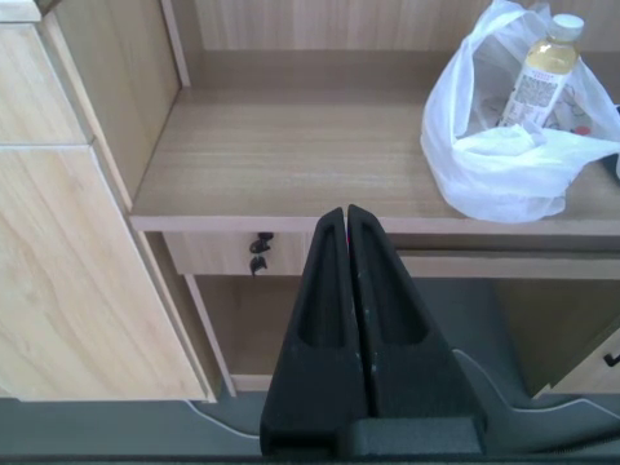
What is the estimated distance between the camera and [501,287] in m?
1.12

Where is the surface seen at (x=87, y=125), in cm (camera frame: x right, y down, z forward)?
(-22.0, -10.5, 41.4)

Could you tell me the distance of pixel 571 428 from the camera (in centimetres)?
94.8

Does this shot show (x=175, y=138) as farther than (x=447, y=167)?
Yes

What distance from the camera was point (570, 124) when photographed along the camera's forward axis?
21.67 inches

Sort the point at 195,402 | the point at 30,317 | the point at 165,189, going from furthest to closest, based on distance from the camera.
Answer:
the point at 195,402 → the point at 30,317 → the point at 165,189

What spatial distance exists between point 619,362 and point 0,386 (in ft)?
3.90

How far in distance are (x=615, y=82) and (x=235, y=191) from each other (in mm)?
661

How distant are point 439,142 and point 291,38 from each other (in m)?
0.40

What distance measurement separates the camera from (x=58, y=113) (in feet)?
1.29

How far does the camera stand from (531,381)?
3.177ft

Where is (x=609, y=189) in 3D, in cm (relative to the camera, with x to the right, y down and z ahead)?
(38.2, -5.5, 54.5)

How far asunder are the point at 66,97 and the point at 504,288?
1.06 metres

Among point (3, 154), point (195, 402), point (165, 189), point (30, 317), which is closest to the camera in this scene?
point (3, 154)

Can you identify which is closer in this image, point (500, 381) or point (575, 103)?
point (575, 103)

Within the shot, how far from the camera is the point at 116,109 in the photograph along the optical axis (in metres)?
0.46

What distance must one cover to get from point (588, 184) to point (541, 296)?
45.2cm

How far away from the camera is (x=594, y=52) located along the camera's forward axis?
0.77 metres

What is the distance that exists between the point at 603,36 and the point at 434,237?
1.708 ft

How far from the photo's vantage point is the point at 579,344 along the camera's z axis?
0.80m

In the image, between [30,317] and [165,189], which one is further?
[30,317]

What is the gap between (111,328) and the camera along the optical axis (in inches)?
26.44

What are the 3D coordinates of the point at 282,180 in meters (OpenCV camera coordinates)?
(-0.036, -0.066, 0.540)
